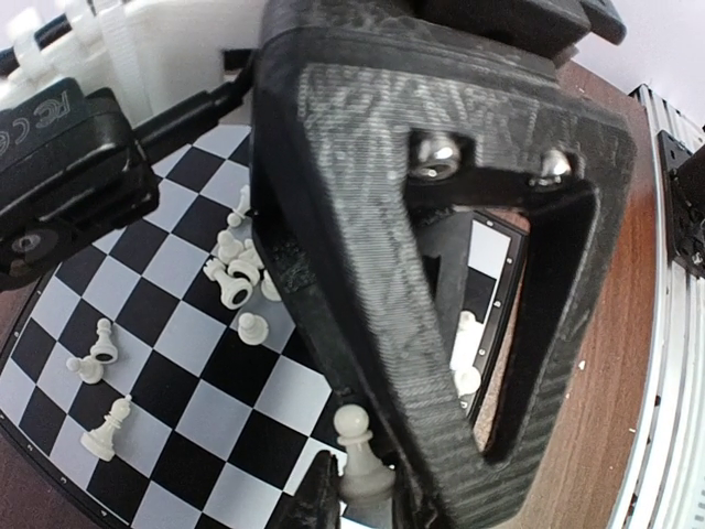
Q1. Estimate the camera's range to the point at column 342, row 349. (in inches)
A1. 3.8 in

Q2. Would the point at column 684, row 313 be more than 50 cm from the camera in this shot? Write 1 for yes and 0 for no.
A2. 0

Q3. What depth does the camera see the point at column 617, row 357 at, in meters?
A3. 0.224 m

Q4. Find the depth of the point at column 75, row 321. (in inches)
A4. 6.9 in

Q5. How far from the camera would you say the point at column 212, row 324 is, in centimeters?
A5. 18.7 cm

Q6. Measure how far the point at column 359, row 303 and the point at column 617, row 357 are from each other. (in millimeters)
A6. 267 mm

